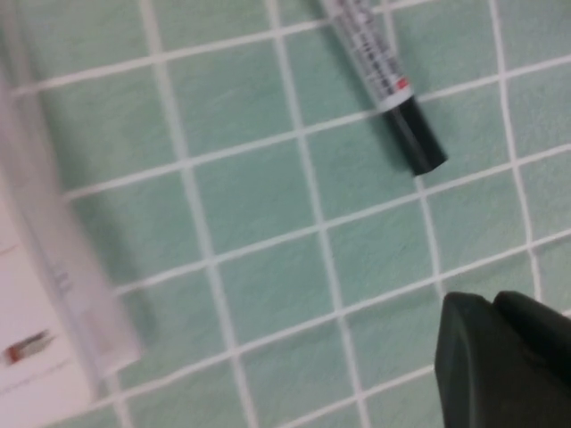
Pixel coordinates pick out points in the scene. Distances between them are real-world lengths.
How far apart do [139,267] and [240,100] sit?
0.075m

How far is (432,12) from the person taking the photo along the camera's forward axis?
0.738 ft

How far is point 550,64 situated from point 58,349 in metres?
0.231

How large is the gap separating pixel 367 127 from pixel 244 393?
121 mm

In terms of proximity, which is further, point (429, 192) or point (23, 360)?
point (429, 192)

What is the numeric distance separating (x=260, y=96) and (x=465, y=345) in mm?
142

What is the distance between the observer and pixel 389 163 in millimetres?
227

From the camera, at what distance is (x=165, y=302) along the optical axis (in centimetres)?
21.1

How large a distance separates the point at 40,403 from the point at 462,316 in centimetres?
15.3

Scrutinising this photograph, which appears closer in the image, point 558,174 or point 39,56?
point 39,56

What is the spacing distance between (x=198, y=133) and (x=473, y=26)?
4.89 inches

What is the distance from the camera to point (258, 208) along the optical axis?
216 millimetres

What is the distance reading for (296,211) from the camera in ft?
0.721

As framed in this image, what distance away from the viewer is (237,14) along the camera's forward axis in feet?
0.682

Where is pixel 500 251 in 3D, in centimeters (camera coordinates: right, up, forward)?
(9.9, -1.4, 24.3)

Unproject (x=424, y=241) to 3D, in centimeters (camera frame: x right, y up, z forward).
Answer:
(6.2, -0.9, 23.4)

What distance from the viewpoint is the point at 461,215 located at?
237 mm

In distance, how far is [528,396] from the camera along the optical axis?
67mm

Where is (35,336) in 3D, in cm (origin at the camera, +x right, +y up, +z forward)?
(-8.3, -4.0, 18.6)

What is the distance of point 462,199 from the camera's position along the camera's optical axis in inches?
9.29
